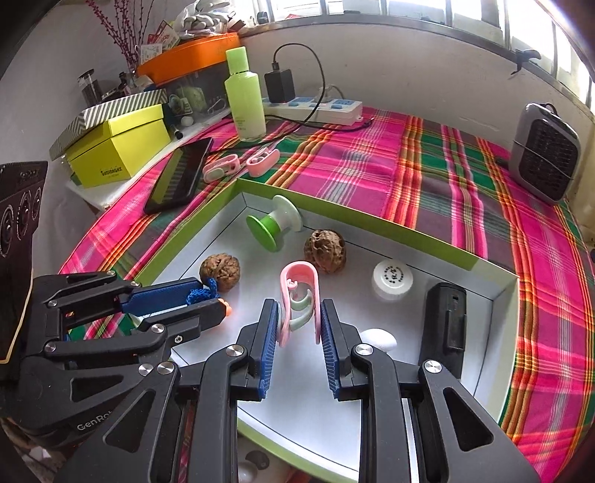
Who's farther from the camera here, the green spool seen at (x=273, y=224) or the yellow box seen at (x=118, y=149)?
The yellow box
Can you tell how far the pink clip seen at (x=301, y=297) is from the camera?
Approx. 13.0 centimetres
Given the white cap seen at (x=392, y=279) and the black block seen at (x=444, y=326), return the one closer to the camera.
The black block
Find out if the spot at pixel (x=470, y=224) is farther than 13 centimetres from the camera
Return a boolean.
True
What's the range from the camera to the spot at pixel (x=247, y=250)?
Approx. 18.6 centimetres
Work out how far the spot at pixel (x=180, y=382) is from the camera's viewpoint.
Approx. 6.3 centimetres
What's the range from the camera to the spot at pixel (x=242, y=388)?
Approx. 6.5 centimetres
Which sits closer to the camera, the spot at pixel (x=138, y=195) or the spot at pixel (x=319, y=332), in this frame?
The spot at pixel (x=319, y=332)
